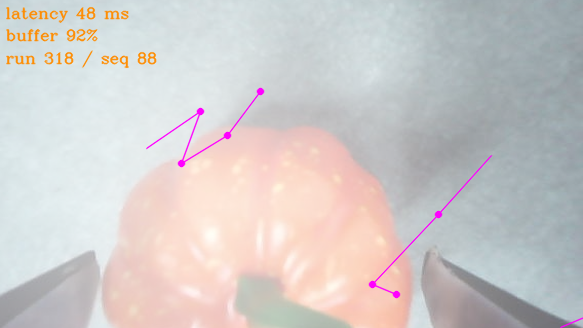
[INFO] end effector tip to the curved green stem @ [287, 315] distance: 0.049 meters.
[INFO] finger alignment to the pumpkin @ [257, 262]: 0.001 meters left, 0.021 meters up.
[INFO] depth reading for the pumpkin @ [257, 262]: 0.095 meters.
